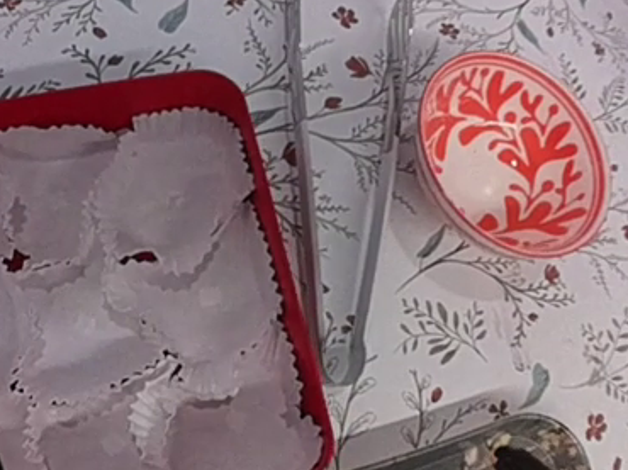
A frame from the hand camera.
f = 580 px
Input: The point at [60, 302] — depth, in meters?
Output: 0.236 meters from the camera.
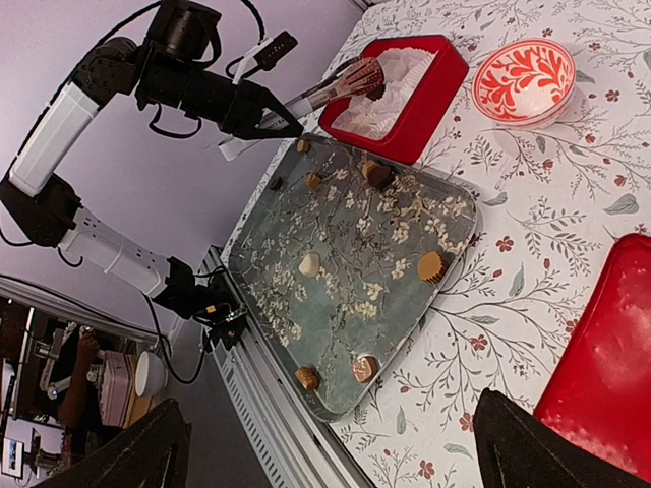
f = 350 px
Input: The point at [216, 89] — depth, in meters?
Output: 0.357 meters from the camera.
